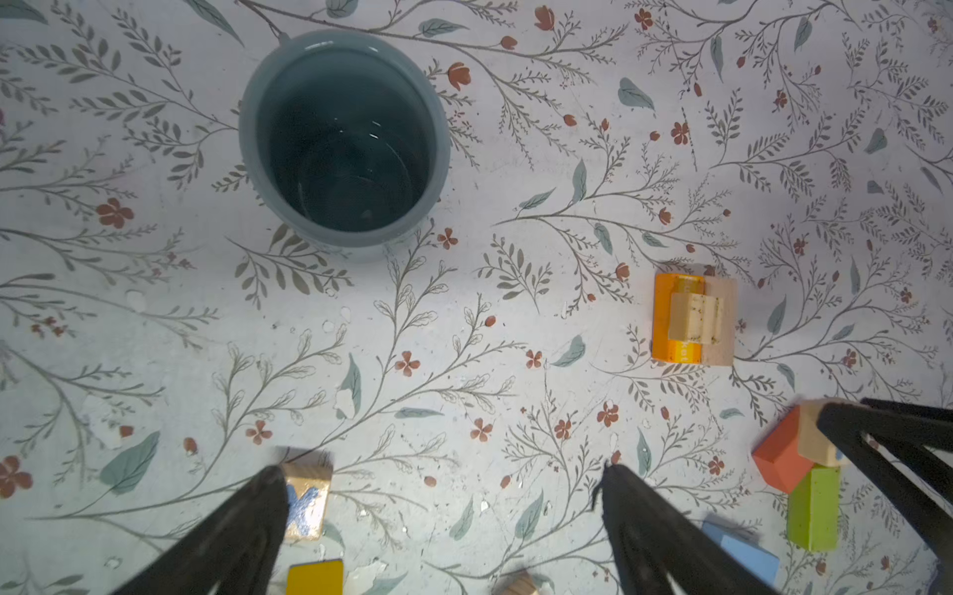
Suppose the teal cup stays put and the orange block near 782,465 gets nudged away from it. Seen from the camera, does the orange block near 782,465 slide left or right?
right

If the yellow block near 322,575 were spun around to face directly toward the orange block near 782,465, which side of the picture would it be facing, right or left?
right

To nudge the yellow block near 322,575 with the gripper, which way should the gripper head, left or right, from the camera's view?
left

